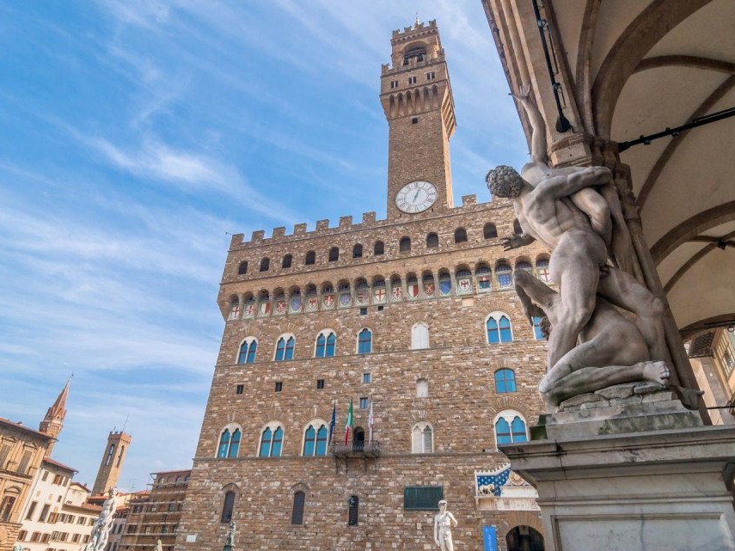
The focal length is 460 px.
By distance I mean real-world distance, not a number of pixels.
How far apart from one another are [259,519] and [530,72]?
18353 millimetres

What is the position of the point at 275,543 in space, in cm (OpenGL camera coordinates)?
(-349, -1011, -1743)

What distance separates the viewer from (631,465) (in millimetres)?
2345

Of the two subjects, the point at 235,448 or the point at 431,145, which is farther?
the point at 431,145

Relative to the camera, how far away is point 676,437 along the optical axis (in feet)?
7.39

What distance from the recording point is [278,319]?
75.3ft

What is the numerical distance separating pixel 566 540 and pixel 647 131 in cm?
695

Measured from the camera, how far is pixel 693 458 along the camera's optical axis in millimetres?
2210

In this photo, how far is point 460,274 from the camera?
835 inches

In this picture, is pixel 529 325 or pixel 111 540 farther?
pixel 111 540

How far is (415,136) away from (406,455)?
57.1ft

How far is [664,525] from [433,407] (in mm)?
16699

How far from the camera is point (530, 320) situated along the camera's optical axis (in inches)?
158

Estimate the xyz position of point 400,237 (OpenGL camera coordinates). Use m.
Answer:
(1.57, 1.85, -22.82)

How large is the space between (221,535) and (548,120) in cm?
1950

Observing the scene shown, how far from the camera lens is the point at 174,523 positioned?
169 feet

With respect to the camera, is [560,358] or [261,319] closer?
[560,358]

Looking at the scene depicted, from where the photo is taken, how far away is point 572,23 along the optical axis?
564cm

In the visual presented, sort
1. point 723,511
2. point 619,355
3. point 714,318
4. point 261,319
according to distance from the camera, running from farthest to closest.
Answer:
point 261,319, point 714,318, point 619,355, point 723,511

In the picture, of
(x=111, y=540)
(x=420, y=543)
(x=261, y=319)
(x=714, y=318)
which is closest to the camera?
(x=714, y=318)

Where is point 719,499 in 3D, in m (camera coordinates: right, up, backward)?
(1.60, -1.02, -2.17)

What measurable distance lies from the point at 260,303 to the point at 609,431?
22.3 metres

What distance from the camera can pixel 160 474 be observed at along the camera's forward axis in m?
55.6
